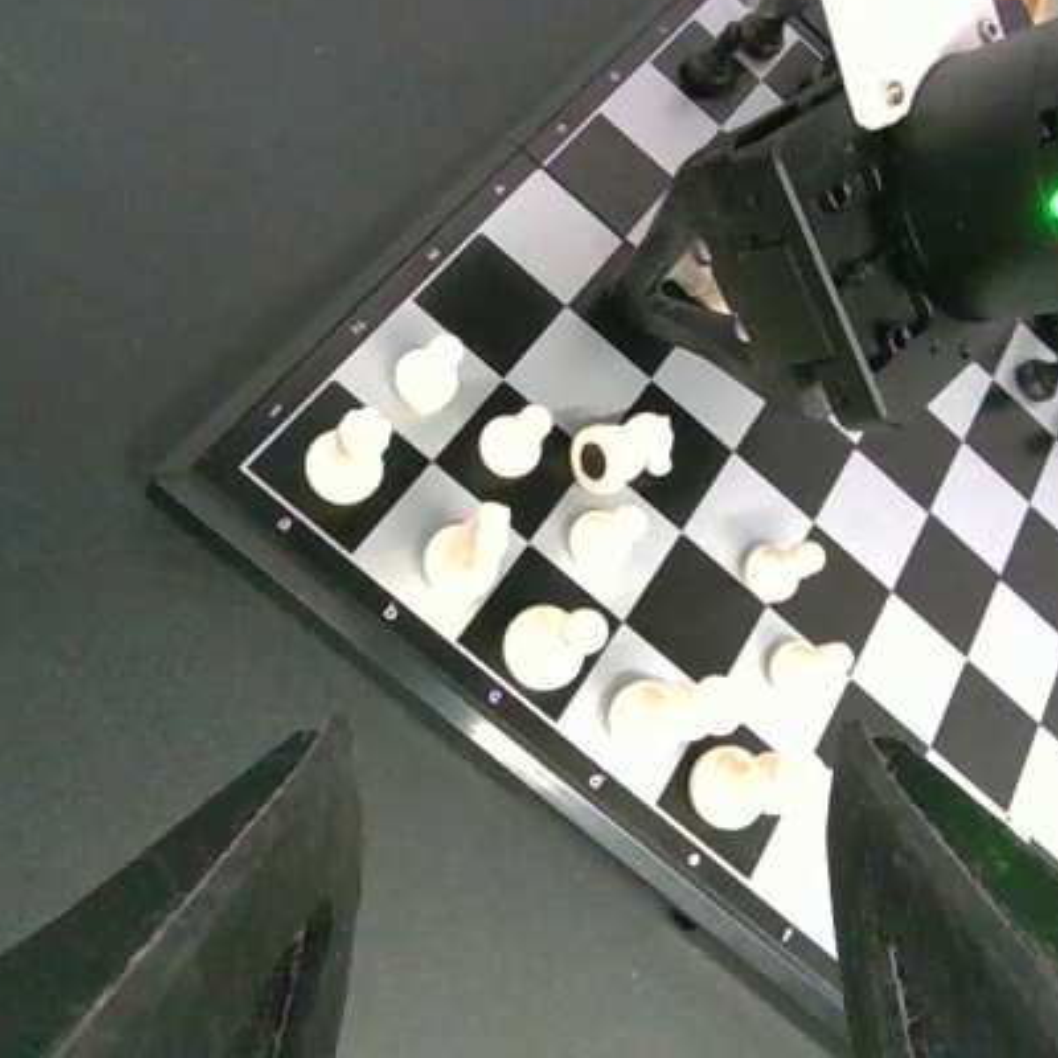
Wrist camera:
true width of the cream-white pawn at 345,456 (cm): 1.8
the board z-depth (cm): 32.2
